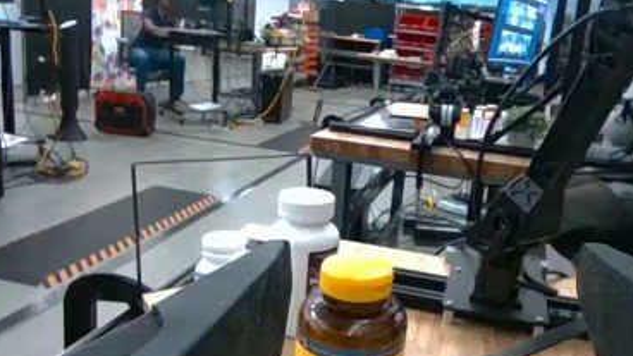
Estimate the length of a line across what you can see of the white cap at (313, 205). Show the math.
True span ≈ 5.1 cm
Edges: (277, 205), (334, 205)
Span in pixels = 334 − 277 = 57 px
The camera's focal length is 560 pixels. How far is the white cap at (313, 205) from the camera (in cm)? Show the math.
Depth = focal length × true span / span in pixels = 560 × 5.1 / 57 = 50.1 cm
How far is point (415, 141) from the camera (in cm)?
170.6
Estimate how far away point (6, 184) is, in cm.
339.1
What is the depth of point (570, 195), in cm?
64.8
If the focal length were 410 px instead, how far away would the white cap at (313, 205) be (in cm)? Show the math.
Depth = focal length × true span / span in pixels = 410 × 5.1 / 57 = 36.7 cm
